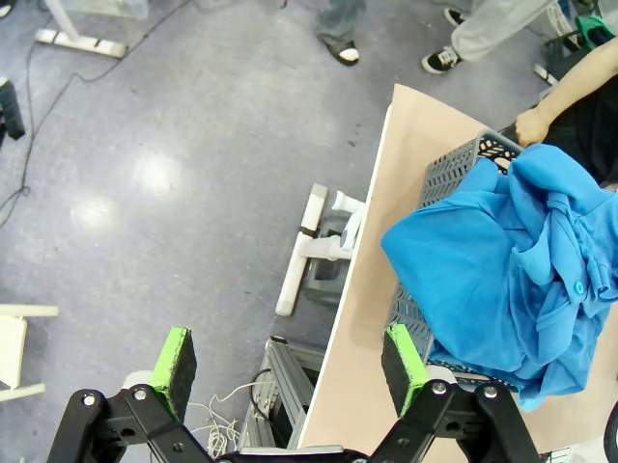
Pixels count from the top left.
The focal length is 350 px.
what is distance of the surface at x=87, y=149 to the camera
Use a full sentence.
Measured from the camera, the surface at x=87, y=149 is 114.4 centimetres away.
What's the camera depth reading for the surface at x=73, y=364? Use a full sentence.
From the viewpoint of this photo, the surface at x=73, y=364 is 109.6 centimetres away.
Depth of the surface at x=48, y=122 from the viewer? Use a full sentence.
The scene depth at the surface at x=48, y=122 is 110.4 centimetres.
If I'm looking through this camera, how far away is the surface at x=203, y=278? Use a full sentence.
From the lens, the surface at x=203, y=278 is about 123.4 centimetres away.
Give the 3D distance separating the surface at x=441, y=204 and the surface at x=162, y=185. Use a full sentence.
The 3D distance between the surface at x=441, y=204 and the surface at x=162, y=185 comes to 111.8 centimetres.
